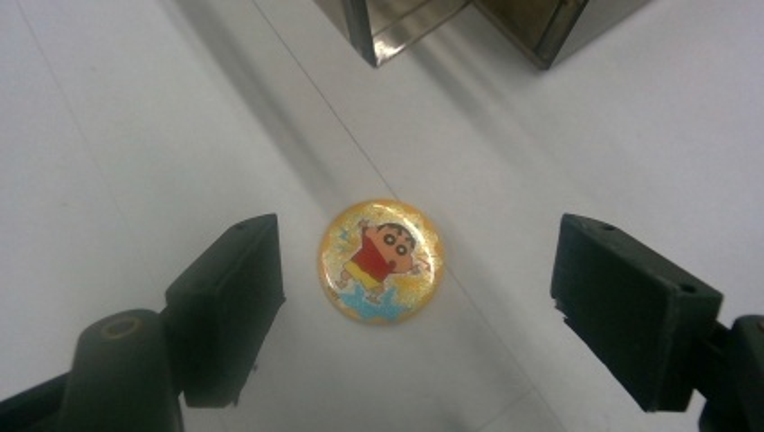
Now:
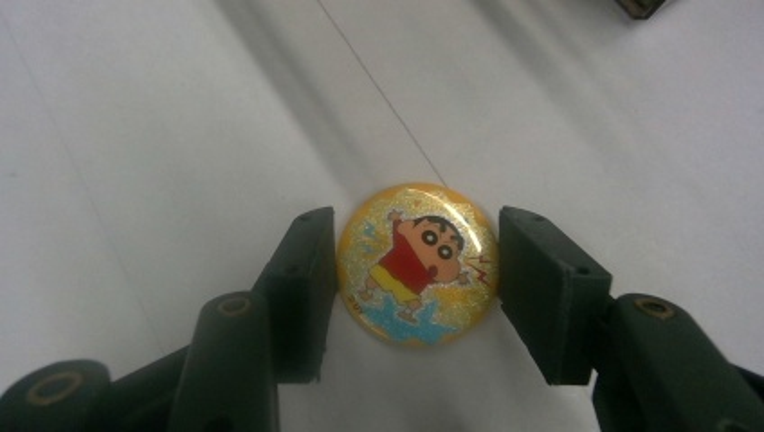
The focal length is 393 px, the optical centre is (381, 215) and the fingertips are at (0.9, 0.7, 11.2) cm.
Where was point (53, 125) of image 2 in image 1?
[95, 165]
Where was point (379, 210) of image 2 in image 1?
[351, 220]
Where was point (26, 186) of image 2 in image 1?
[75, 212]
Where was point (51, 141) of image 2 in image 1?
[94, 177]
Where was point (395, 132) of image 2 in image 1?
[361, 161]
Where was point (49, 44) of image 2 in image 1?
[94, 104]
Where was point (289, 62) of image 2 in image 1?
[277, 111]
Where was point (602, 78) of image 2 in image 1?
[518, 114]
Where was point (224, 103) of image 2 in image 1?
[227, 144]
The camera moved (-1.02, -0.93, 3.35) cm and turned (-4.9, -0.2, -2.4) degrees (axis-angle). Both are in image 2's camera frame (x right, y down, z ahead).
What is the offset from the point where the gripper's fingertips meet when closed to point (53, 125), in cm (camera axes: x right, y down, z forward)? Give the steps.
Same point in image 1: (95, 165)
Lens distortion: small
Without the rotation = (95, 165) rotated by (4.9, 0.2, 2.4) degrees = (96, 118)
Disparity in x = 96 - 53 = 43 px
Pixels from centre = 96 - 381 = -285 px
Depth = (focal length * move right - pixels from centre * move ahead) / disparity = (393 * (-1.02) - (-285) * 3.35) / 43 = (-400.86 - (-954.75)) / 43 = 553.89 / 43 = 12.9 cm
Right of the camera = (x - centre x) * depth / focal length = (53 - 381) * 12.9 / 393 = -10.8 cm
Down from the camera = (y - centre y) * depth / focal length = (125 - 215) * 12.9 / 393 = -3.0 cm
From the fingertips = (right, down, depth) - fingertips = (-10.8, -3.0, 12.9) - (0.9, 0.7, 11.2) = (-11.7, -3.7, 1.7) cm
Is that point where the fingertips would close? no
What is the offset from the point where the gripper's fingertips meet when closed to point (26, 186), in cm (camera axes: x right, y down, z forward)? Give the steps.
Same point in image 1: (75, 212)
Lens distortion: small
Without the rotation = (75, 212) rotated by (4.9, 0.2, 2.4) degrees = (77, 165)
Disparity in x = 77 - 26 = 51 px
Pixels from centre = 77 - 381 = -304 px
Depth = (focal length * move right - pixels from centre * move ahead) / disparity = (393 * (-1.02) - (-304) * 3.35) / 51 = (-400.86 - (-1018.4)) / 51 = 617.54 / 51 = 12.1 cm
Right of the camera ≈ -11.1 cm
Down from the camera ≈ -0.9 cm
From the fingertips = (right, down, depth) - fingertips = (-11.1, -0.9, 12.1) - (0.9, 0.7, 11.2) = (-12.0, -1.6, 0.9) cm
Is that point where the fingertips would close? no
